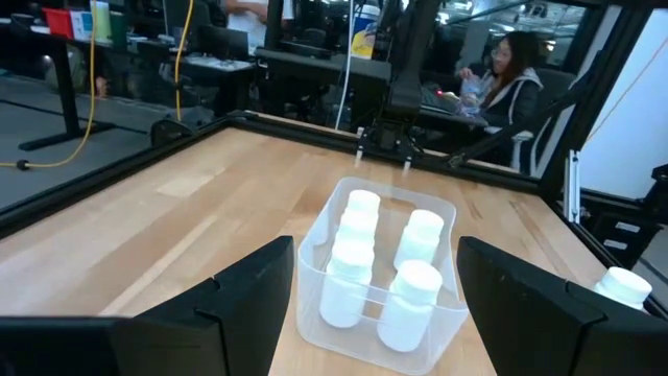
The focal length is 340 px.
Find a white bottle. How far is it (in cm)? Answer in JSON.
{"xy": [404, 320], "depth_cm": 24.9}
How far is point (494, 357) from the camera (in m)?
0.085
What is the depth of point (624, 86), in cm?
246.7
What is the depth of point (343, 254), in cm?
27.7
